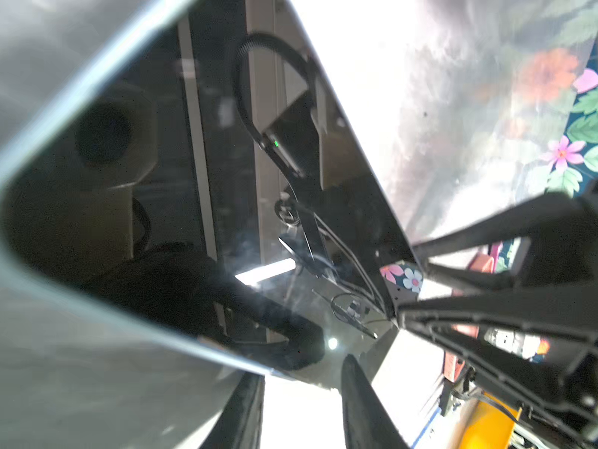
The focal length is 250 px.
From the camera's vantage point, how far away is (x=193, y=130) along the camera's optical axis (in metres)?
0.06

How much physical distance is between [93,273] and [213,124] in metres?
0.04

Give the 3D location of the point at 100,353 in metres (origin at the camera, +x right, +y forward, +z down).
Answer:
(-0.048, 0.061, 0.029)

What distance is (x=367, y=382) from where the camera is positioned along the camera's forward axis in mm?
78

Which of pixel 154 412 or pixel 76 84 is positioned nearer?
pixel 76 84

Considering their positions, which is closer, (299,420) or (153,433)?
(153,433)

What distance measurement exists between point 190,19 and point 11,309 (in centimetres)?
6.5

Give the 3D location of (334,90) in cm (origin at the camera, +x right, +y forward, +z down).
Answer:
(1.2, 8.4, -4.2)

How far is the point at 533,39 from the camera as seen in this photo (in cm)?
20.2

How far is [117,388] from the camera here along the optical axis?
6.5cm

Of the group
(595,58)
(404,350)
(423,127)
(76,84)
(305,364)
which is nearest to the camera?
(76,84)

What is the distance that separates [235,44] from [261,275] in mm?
62

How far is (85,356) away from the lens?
5.9 cm

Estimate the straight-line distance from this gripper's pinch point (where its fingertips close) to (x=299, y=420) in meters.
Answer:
0.05

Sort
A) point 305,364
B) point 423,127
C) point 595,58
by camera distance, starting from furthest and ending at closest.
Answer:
point 595,58 → point 423,127 → point 305,364

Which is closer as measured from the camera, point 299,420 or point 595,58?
point 299,420

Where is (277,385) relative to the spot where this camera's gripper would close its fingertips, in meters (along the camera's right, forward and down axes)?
(-0.010, 0.012, 0.012)

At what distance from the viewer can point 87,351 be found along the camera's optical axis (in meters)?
0.06

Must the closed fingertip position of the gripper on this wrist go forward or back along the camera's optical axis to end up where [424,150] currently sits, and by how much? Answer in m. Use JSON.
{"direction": "forward", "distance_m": 0.041}

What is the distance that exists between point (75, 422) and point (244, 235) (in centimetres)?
5.8

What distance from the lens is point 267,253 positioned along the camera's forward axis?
0.09 meters

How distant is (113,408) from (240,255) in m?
0.05

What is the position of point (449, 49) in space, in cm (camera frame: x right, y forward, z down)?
(7.5, 12.4, -8.1)

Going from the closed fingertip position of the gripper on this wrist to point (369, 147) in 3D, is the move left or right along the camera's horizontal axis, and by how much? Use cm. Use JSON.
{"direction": "right", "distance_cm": 2.8}

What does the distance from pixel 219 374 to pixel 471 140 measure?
0.20 meters

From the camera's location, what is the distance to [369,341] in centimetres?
14.9

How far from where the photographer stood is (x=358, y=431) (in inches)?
2.71
